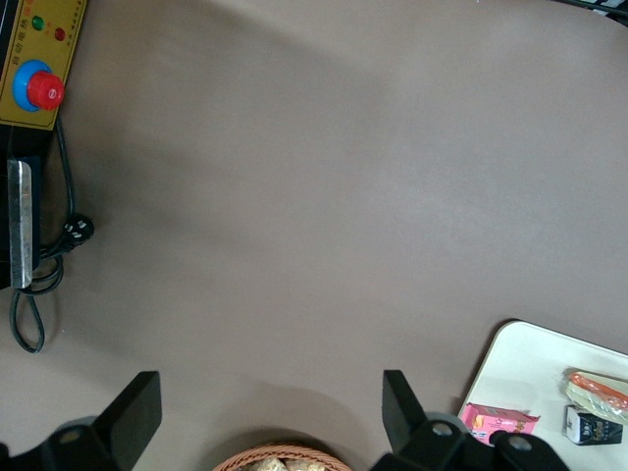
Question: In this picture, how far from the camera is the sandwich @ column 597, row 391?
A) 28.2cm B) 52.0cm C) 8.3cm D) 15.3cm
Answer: B

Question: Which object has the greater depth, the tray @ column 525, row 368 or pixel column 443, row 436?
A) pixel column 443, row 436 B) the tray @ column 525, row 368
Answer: B

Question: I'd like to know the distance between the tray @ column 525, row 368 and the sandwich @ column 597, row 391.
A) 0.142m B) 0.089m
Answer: B

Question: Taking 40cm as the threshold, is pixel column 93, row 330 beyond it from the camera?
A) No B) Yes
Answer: B

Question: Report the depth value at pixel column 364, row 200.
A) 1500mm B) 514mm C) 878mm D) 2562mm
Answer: B

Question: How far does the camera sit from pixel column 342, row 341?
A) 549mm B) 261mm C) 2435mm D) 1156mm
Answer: A

